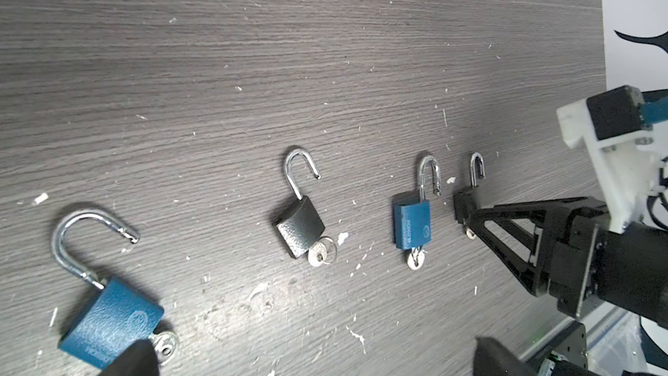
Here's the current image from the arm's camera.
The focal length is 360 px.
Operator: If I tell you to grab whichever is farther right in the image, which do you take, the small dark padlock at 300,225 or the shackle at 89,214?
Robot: the small dark padlock
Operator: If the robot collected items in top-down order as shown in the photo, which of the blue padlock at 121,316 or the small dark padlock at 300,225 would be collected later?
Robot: the blue padlock
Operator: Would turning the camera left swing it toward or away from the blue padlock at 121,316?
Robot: toward
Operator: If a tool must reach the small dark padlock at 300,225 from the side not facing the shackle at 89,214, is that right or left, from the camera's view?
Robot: right
